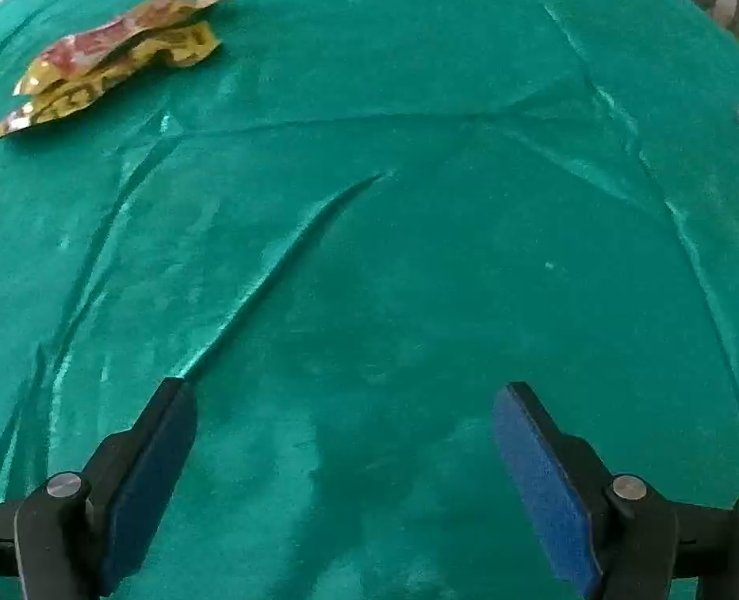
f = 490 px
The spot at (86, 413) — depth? 14.6 centimetres.
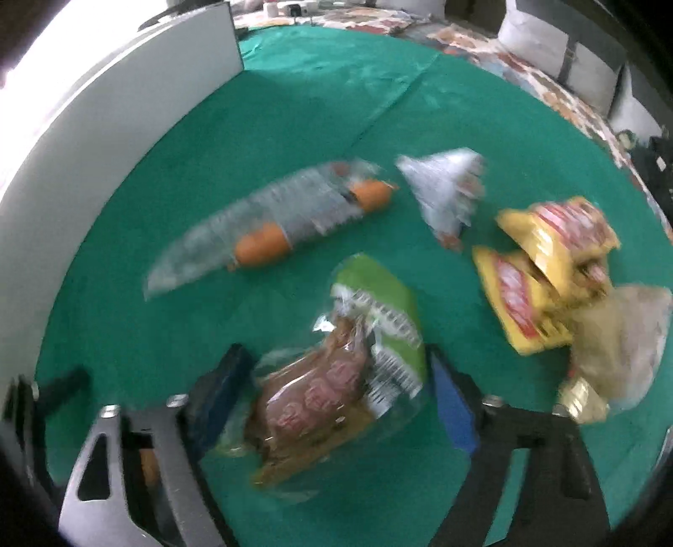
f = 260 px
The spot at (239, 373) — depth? 9.7 centimetres.
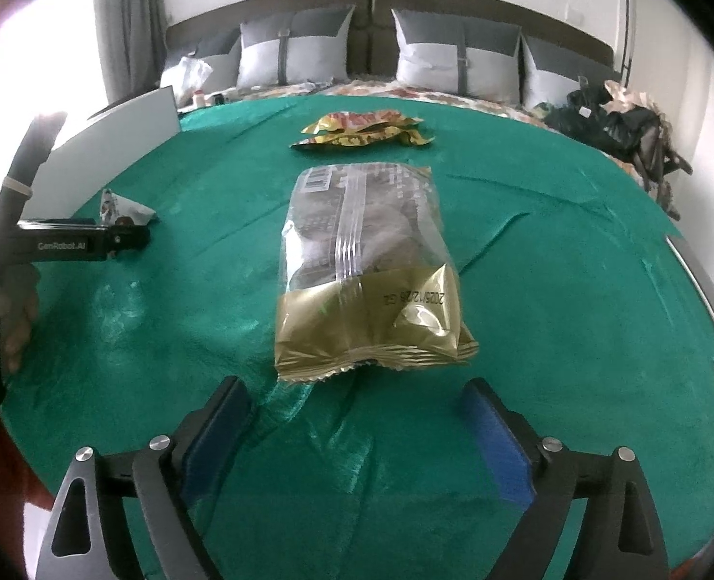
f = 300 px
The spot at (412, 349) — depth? 10.0 centimetres.
